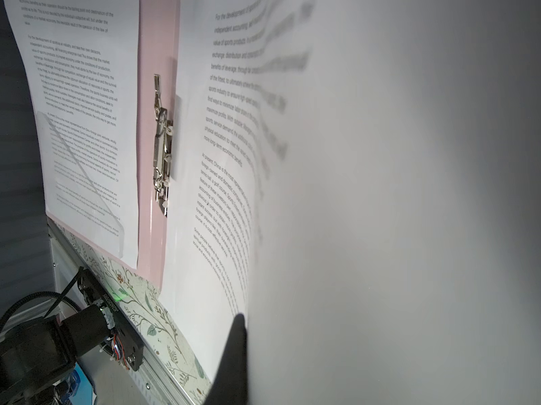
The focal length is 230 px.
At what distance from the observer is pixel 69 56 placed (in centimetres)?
22.7

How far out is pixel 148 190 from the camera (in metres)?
0.237

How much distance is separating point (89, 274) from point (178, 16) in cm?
45.1

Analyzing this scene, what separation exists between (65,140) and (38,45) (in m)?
0.104

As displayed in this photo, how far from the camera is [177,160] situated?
200 millimetres

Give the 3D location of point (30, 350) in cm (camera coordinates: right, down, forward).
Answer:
(-32.6, 18.9, 28.2)

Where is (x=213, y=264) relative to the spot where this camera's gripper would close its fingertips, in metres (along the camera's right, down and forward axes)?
(-0.042, 0.004, 0.108)

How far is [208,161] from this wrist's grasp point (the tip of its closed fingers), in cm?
12.3

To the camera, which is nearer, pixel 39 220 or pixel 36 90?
pixel 36 90

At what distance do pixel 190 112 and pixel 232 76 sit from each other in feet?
0.160

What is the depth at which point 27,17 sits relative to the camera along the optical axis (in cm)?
23.1

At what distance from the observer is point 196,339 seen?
9.96 inches

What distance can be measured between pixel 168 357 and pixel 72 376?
22.98 inches

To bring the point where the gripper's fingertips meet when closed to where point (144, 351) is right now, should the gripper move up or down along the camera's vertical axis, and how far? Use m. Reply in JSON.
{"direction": "down", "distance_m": 0.174}

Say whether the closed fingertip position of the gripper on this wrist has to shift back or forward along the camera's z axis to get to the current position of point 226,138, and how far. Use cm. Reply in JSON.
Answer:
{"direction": "forward", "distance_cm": 7.3}

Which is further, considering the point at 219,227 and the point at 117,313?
the point at 117,313

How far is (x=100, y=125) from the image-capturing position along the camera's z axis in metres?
0.240

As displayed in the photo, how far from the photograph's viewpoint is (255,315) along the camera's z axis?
0.606ft

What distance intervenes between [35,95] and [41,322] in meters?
0.305

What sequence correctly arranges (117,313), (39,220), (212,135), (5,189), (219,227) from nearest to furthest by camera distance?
1. (212,135)
2. (219,227)
3. (117,313)
4. (5,189)
5. (39,220)

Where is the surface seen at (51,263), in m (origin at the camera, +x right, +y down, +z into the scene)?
(-0.579, 0.151, 0.551)

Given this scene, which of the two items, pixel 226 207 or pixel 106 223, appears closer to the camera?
pixel 226 207

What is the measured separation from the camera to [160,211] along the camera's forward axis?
235mm

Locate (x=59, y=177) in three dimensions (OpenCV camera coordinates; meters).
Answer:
(-0.319, -0.036, 0.314)

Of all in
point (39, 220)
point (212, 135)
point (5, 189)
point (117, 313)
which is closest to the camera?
point (212, 135)

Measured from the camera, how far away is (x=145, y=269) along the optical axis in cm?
28.6

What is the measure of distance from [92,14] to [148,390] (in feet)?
1.639
